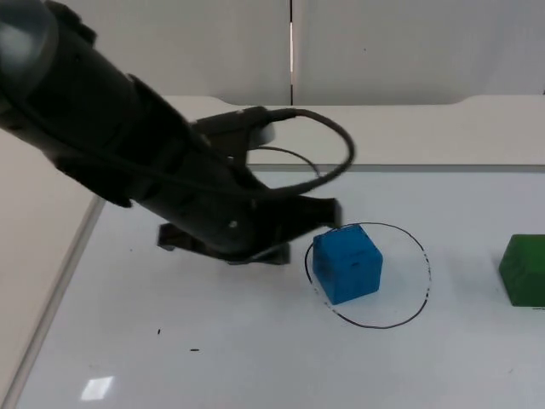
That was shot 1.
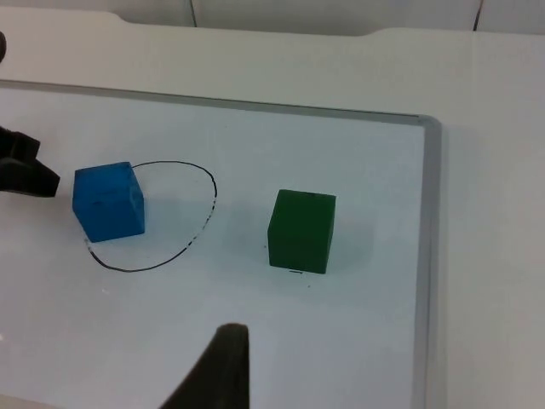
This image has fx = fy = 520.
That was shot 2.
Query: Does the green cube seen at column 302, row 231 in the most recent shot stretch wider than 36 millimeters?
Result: Yes.
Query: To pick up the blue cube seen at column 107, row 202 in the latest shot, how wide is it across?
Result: Approx. 64 millimeters.
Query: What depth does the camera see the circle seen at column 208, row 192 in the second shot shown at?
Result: Approx. 514 millimeters.
